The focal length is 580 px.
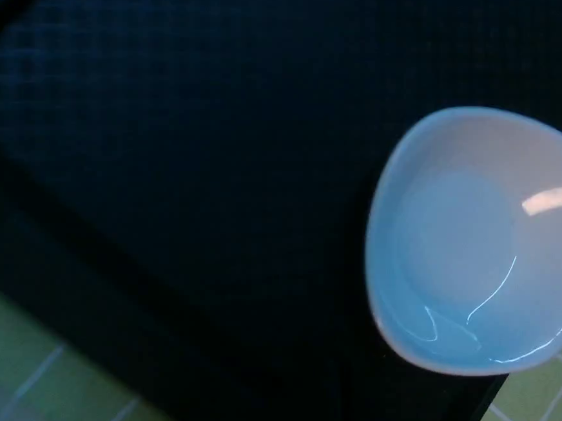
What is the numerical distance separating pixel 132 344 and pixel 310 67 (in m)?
0.154

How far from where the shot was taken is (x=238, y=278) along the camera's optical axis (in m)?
0.271

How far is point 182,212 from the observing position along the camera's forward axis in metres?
0.265

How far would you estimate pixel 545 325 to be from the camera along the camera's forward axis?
29.2 cm

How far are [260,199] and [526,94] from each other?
166mm

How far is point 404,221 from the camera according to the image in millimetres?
294

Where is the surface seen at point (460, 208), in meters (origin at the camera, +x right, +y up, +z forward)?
(0.095, 0.001, 0.310)

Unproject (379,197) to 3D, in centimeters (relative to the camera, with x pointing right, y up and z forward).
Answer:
(4.5, 0.6, 26.5)

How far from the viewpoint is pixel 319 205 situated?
0.938ft

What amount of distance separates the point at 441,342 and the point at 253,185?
119mm

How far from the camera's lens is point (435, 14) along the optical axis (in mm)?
308

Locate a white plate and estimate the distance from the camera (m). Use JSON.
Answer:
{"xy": [479, 243], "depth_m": 0.312}

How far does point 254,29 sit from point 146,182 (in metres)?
0.090

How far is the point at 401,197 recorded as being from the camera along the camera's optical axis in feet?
0.950

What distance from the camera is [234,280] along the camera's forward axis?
0.887 feet
